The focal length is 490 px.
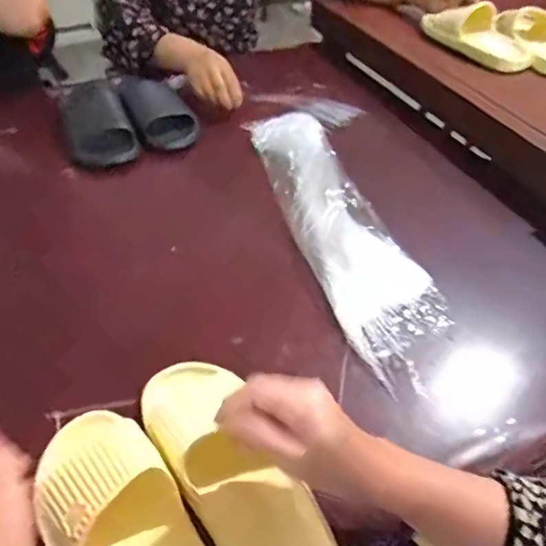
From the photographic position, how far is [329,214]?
66.9 cm

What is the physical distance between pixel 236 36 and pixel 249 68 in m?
0.081

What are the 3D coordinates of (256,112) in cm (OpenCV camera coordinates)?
(-3.3, -31.6, 97.0)

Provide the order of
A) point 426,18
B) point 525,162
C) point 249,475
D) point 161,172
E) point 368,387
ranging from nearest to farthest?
point 249,475 → point 368,387 → point 525,162 → point 161,172 → point 426,18

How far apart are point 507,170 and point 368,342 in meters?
0.354

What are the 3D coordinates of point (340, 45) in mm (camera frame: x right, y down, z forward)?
(152, -518, 1119)

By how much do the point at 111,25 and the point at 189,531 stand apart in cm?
98.8

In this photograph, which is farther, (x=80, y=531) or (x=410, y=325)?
(x=410, y=325)

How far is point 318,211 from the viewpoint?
2.222 ft

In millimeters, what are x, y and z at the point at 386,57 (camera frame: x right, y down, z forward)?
(227, -432, 986)

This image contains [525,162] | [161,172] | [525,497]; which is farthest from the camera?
[161,172]

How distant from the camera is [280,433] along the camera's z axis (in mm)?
349

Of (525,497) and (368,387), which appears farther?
(368,387)

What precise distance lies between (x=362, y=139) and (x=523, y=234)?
0.368m

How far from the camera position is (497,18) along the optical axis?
95.3cm

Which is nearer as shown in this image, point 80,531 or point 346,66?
point 80,531

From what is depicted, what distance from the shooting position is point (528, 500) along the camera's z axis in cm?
35.7

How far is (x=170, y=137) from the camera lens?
82.7 centimetres

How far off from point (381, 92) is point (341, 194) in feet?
1.355

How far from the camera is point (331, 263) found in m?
0.612

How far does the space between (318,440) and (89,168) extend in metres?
0.665

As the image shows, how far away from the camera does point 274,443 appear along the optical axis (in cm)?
34.9

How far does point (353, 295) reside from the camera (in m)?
0.579
